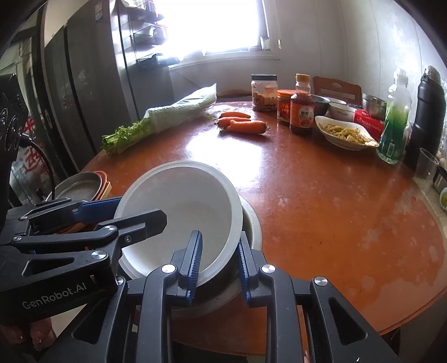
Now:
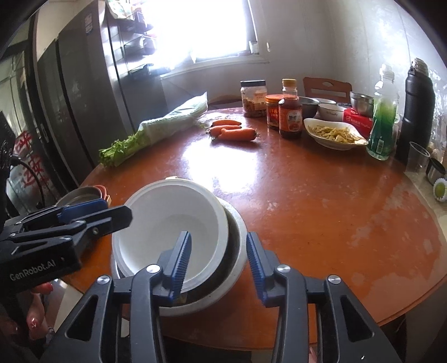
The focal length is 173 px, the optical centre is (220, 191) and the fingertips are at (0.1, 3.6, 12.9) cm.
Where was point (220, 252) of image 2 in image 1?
[230, 249]
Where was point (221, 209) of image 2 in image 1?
[236, 197]
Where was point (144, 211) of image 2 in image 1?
[149, 198]
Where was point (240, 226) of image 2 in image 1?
[252, 220]
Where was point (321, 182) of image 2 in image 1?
[332, 180]
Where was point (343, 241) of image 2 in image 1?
[353, 242]
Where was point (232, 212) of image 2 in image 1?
[243, 204]
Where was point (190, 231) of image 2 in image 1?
[201, 227]
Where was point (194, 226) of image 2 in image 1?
[205, 216]
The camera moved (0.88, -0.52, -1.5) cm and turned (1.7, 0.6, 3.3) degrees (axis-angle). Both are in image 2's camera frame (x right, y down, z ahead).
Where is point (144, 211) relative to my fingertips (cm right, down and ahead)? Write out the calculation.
Match in image 1: (149, 198)
Lens distortion: small
Without the rotation = (149, 198) rotated by (-1.7, -0.6, -3.3) degrees = (147, 207)
Shift in y = 207 - 211 = -4 px, too small to triangulate
Depth by eye ≈ 16.4 cm
Right of the camera ≈ -7.8 cm
Down from the camera ≈ 2.1 cm
Offset = (right, down, depth) - fingertips = (-7.8, 2.1, 16.4) - (0.1, 3.6, 12.9) = (-7.9, -1.5, 3.5) cm
Would closing now pinch that exact spot? no
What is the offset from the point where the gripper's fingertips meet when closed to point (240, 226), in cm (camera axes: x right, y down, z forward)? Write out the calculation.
Match in image 1: (252, 220)
Lens distortion: too large to triangulate
Depth by eye ≈ 15.4 cm
Right of the camera = (x - centre x) · depth / focal length = (240 - 220) · 15.4 / 173 = 1.8 cm
Down from the camera = (y - centre y) · depth / focal length = (226 - 191) · 15.4 / 173 = 3.1 cm
Offset = (right, down, depth) - fingertips = (1.8, 3.1, 15.4) - (0.1, 3.6, 12.9) = (1.7, -0.5, 2.5) cm
Would closing now pinch that exact spot? no
